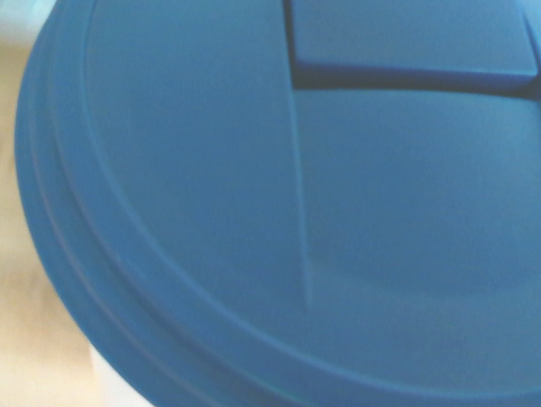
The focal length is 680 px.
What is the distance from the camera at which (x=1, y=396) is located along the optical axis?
1.211ft

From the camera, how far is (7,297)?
0.386 metres

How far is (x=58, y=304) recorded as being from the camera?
39.0 cm

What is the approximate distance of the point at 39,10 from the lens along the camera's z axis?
38.5 cm

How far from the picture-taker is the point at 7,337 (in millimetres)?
379

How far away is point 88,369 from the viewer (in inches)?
15.03

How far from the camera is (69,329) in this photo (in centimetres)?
38.6

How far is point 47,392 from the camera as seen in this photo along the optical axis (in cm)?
37.4

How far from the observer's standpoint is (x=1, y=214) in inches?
15.72
